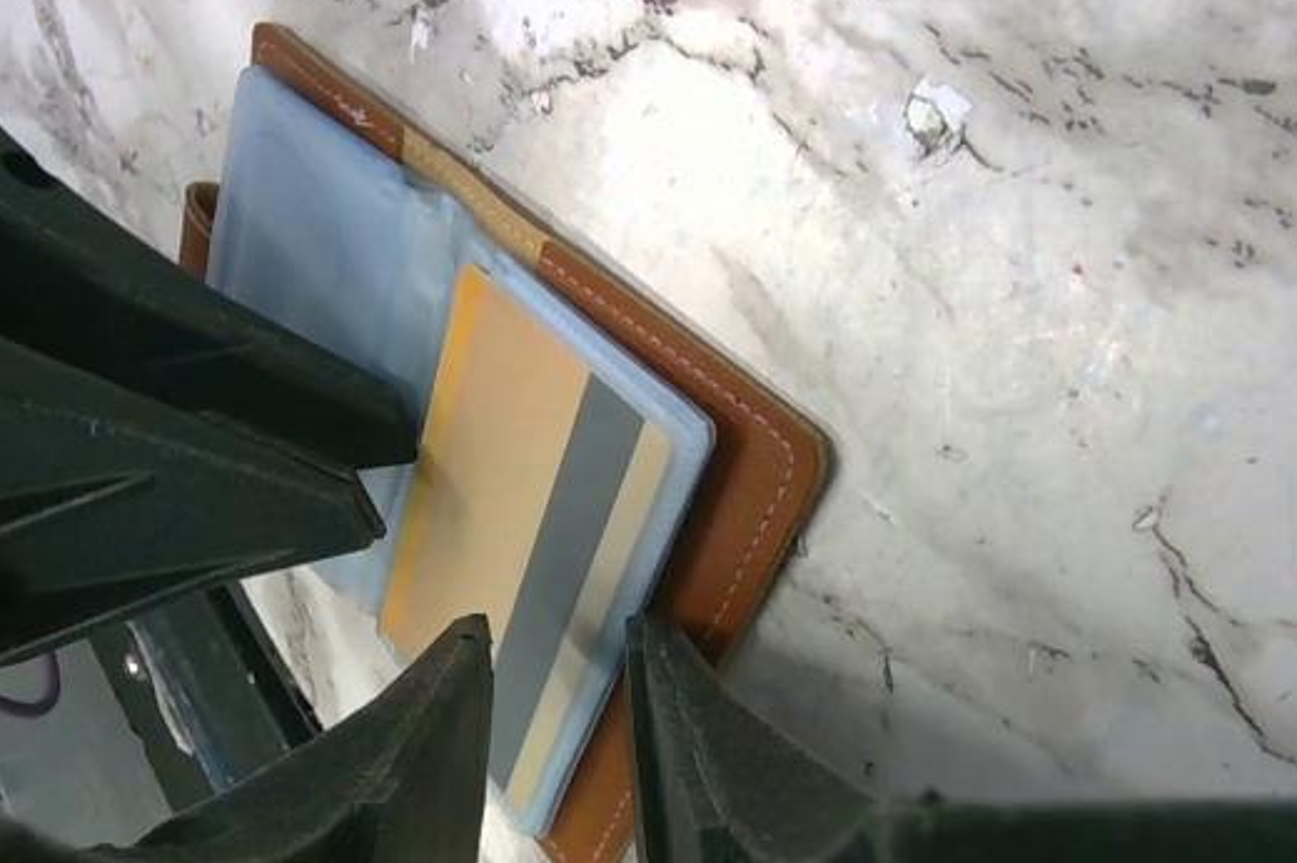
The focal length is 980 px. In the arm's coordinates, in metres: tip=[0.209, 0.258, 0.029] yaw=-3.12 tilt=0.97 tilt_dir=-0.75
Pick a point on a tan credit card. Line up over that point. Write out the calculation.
Tan credit card: pixel (540, 467)
Going straight down, the gripper lands at: (599, 626)
Error right in the image ≈ -0.014 m
Error up in the image ≈ 0.023 m
Image right, in the arm's axes = (cos(yaw), sin(yaw)) = (cos(-3.12), sin(-3.12)) = (-1.000, -0.022)
Image up, in the arm's axes = (-sin(yaw), cos(yaw)) = (0.022, -1.000)
Move = error right × image right + error up × image up = -0.014 × (-1.000, -0.022) + 0.023 × (0.022, -1.000) = (0.015, -0.023) m
New position = tip + move = (0.209, 0.258) + (0.015, -0.023) = (0.224, 0.235) m
Length of the move = √(0.015² + (-0.023)²) = 0.027 m
Lined up before the move (within 0.02 m)? 0.027 ≥ 0.02, so no
